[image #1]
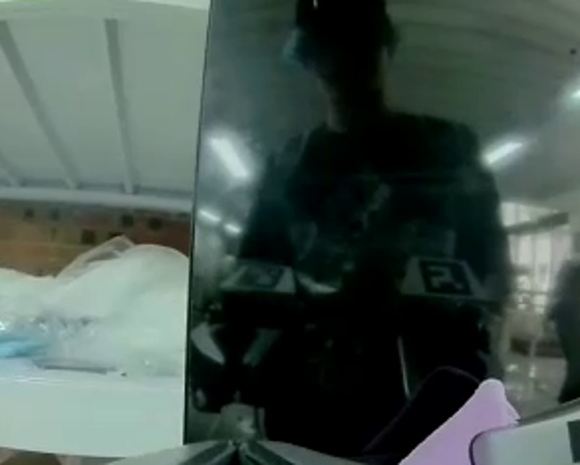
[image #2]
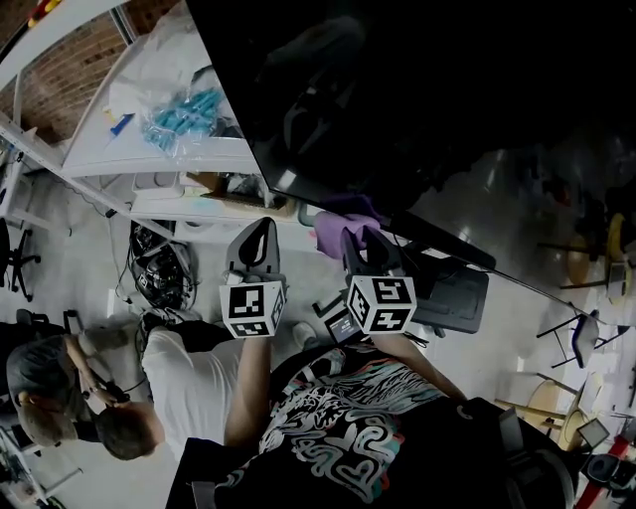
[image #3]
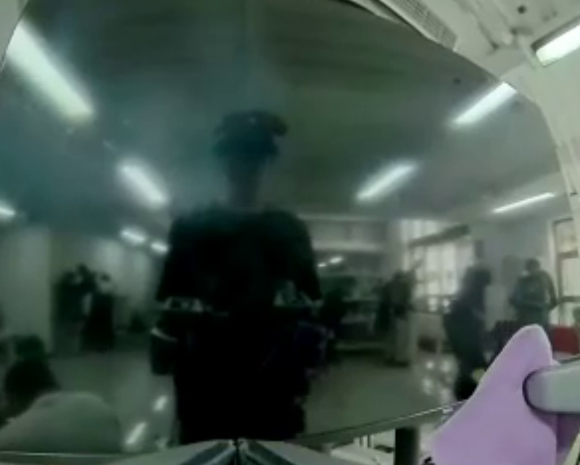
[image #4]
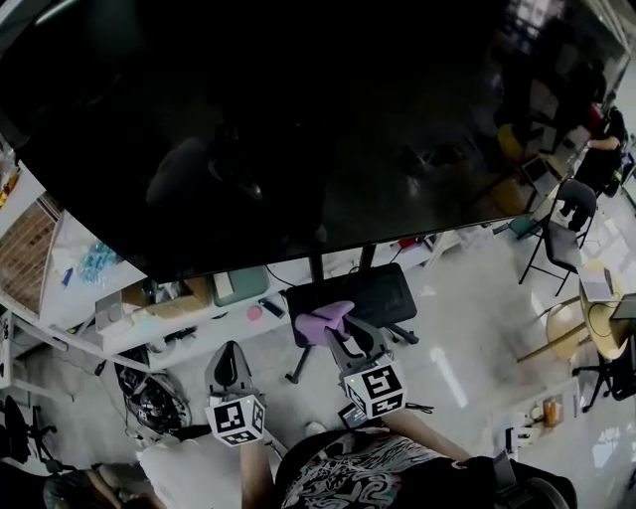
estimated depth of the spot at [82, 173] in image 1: 69.3 cm
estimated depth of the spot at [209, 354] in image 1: 15.0 cm
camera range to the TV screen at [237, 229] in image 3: 35.7 cm
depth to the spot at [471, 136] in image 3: 60.4 cm
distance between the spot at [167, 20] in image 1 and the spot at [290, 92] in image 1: 28.4 cm
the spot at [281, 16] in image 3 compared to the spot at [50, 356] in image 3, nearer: The spot at [50, 356] in image 3
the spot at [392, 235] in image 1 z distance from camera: 18.7 cm
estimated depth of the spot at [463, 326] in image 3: 47.9 cm
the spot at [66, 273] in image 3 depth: 26.6 cm
